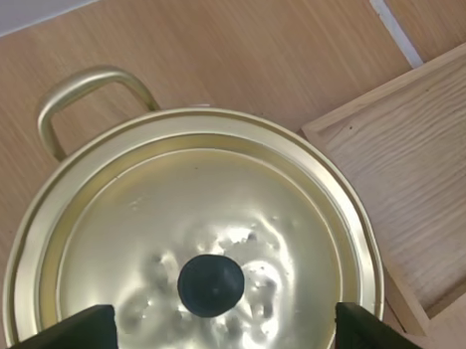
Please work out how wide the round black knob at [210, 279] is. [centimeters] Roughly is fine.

3

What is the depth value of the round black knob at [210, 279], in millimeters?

153

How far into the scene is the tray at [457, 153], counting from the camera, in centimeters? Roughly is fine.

30

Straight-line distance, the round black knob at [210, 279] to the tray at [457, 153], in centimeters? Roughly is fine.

23

